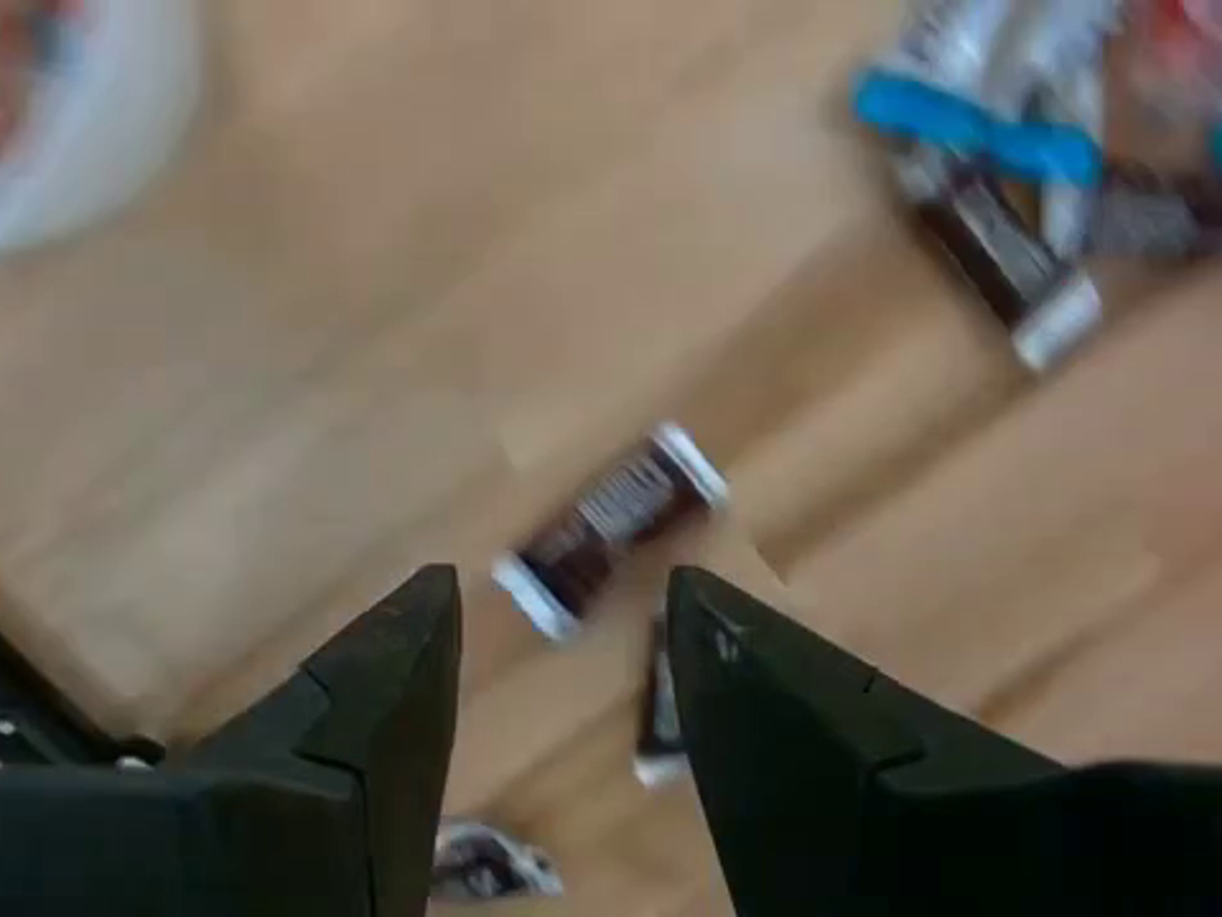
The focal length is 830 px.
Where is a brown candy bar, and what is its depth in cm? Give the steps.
Location: (658, 487)
Endpoints: (522, 609), (704, 458)
Size in pixels = sqrt((704 - 522)^2 + (609 - 458)^2) = 236 px
Real size: about 8.1 cm
Depth = focal length * real size / size in pixels = 830 * 8.1 / 236 = 28.5 cm
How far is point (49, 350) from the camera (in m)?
0.268
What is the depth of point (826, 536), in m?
0.293
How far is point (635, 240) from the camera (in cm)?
26.4
